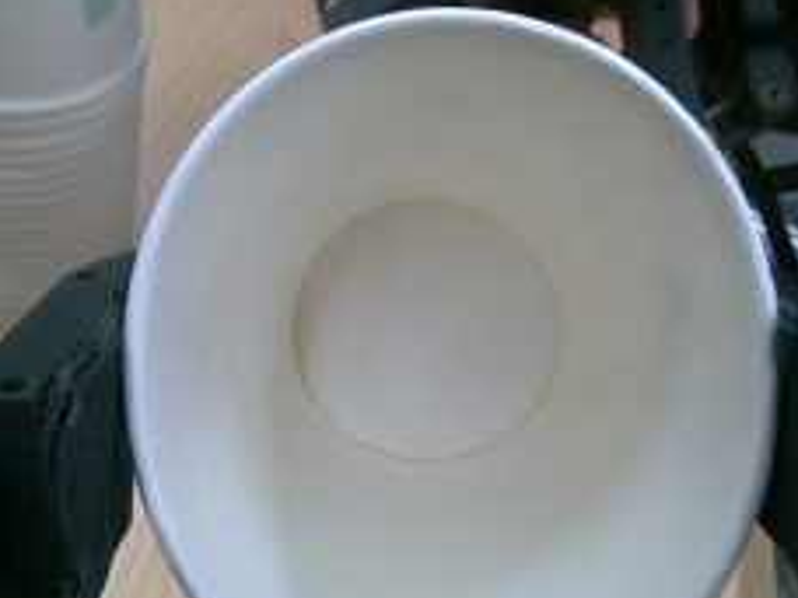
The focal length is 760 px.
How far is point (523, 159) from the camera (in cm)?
10.4
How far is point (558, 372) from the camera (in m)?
0.128
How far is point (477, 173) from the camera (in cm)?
11.4
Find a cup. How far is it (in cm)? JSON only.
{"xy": [425, 326], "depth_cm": 13.4}
